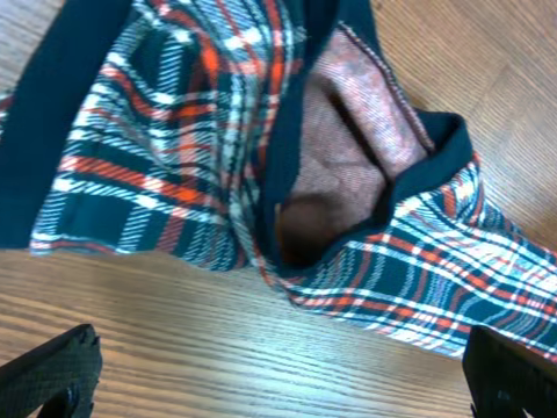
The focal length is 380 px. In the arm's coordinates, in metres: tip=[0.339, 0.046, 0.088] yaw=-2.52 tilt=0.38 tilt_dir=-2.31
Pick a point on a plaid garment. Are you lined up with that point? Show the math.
Plaid garment: pixel (166, 181)
Where the gripper would land: (216, 220)
Error right in the image ≈ -0.019 m
Error up in the image ≈ 0.020 m
Image right, in the arm's axes = (cos(yaw), sin(yaw)) = (cos(-2.52), sin(-2.52)) = (-0.813, -0.582)
Image up, in the arm's axes = (-sin(yaw), cos(yaw)) = (0.582, -0.813)
Move = error right · image right + error up · image up = -0.019 · (-0.813, -0.582) + 0.020 · (0.582, -0.813) = (0.027, -0.005) m
Goal = tip + move = (0.339, 0.046) + (0.027, -0.005) = (0.366, 0.041) m
Length of the move = √(0.027² + (-0.005)²) = 0.027 m
Lined up (within 0.02 m)? 0.027 ≥ 0.02, so no
